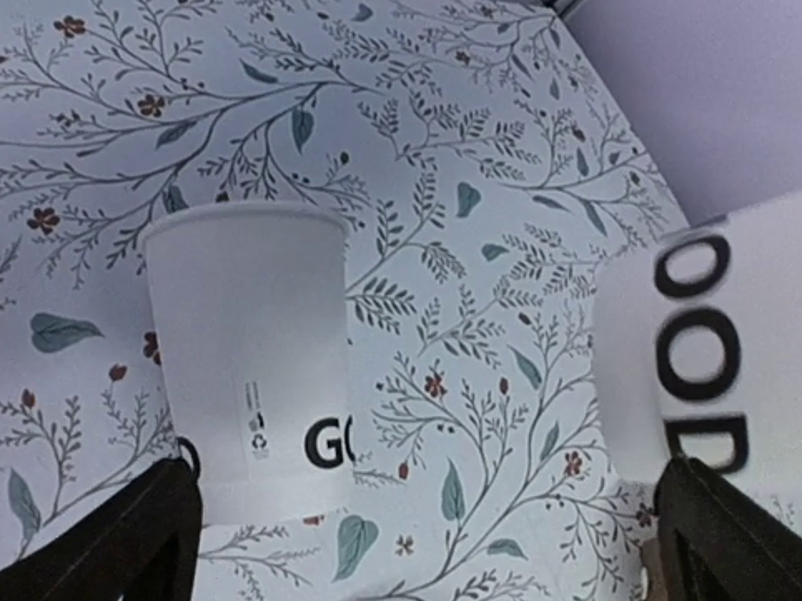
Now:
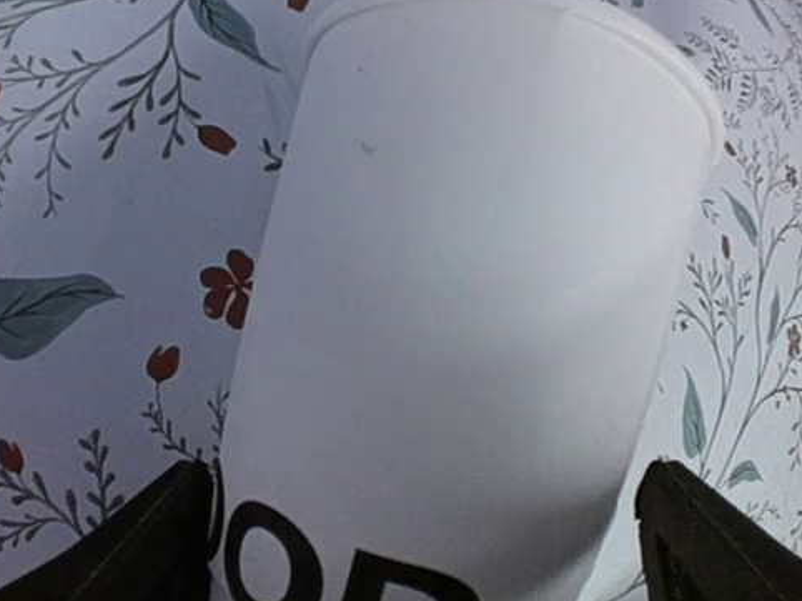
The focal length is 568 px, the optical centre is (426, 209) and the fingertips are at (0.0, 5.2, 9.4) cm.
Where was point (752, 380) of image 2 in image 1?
[519, 482]
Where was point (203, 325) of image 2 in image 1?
[141, 359]
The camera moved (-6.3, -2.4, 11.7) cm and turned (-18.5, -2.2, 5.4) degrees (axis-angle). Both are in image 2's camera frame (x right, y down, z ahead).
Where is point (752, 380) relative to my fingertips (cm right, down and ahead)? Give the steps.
In image 1: (519, 482)
Lens distortion: too large to triangulate
Depth: about 20.1 cm
Right of the camera: about 13.5 cm
Down from the camera: about 7.0 cm
Offset = (right, down, depth) - fingertips = (13.5, 7.0, 20.1) - (0.0, 5.2, 9.4) = (13.5, 1.8, 10.7) cm
Is that point where the fingertips would close? no
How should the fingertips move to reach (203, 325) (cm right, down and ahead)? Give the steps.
In image 1: (141, 359)
Lens distortion: too large to triangulate
Depth: about 11.8 cm
Right of the camera: about -4.9 cm
Down from the camera: about 2.6 cm
Offset = (right, down, depth) - fingertips = (-4.9, 2.6, 11.8) - (0.0, 5.2, 9.4) = (-4.9, -2.6, 2.4) cm
Is that point where the fingertips would close? no
